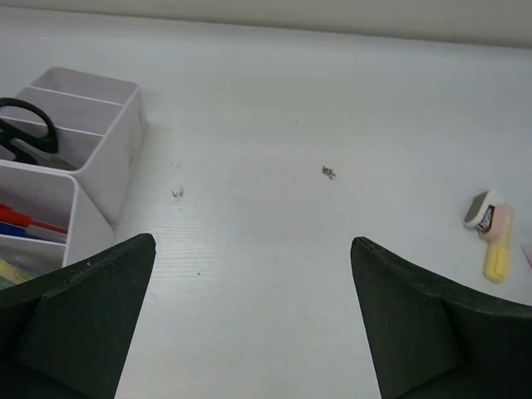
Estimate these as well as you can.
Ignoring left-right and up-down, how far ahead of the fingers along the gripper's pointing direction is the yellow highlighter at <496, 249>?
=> 5.7 inches
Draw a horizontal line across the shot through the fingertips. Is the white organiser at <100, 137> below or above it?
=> above
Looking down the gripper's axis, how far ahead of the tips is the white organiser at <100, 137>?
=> 5.5 inches
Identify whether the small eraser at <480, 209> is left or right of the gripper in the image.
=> right
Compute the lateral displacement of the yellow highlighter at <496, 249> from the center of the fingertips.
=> right 12.4 inches
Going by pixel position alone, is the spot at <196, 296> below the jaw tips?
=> yes
